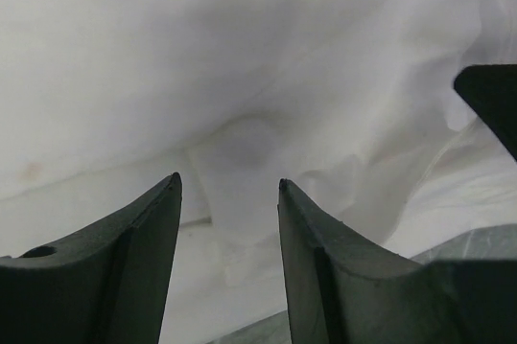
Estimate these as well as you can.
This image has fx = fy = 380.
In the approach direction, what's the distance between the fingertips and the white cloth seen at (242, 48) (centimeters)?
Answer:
9.1 cm
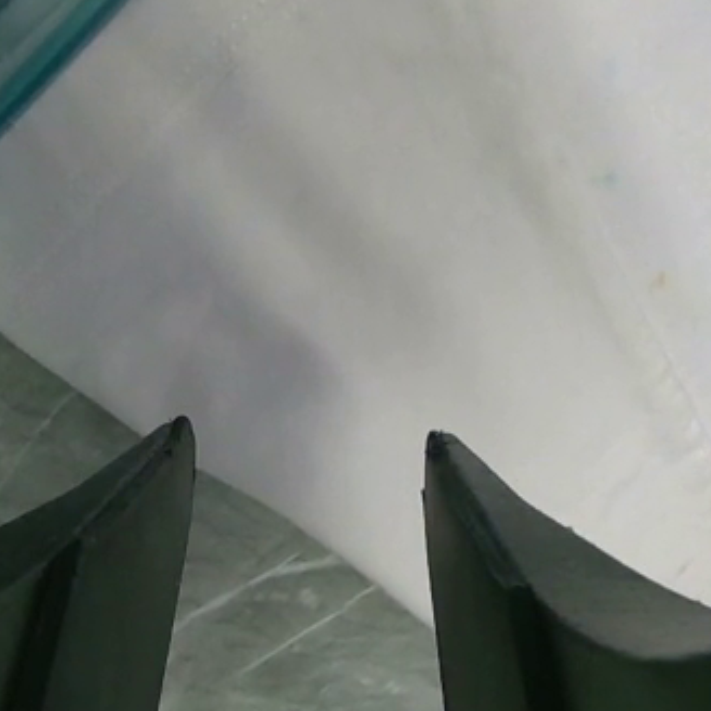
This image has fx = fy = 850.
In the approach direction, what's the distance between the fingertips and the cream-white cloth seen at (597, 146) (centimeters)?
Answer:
9.2 cm
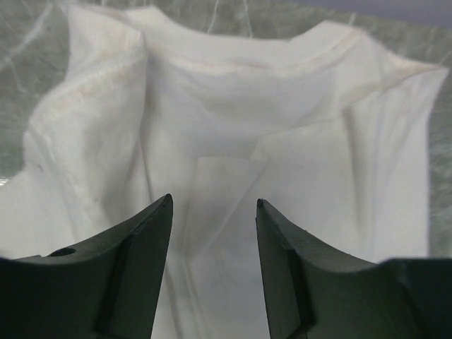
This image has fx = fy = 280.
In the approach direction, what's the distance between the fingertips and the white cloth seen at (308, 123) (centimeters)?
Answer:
7.9 cm
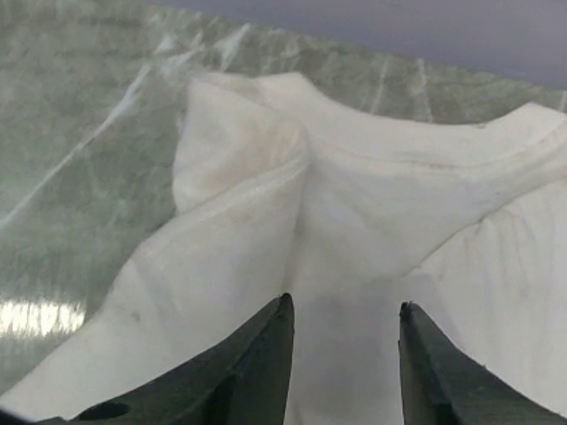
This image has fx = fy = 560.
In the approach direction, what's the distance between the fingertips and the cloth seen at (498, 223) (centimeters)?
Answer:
10.1 cm
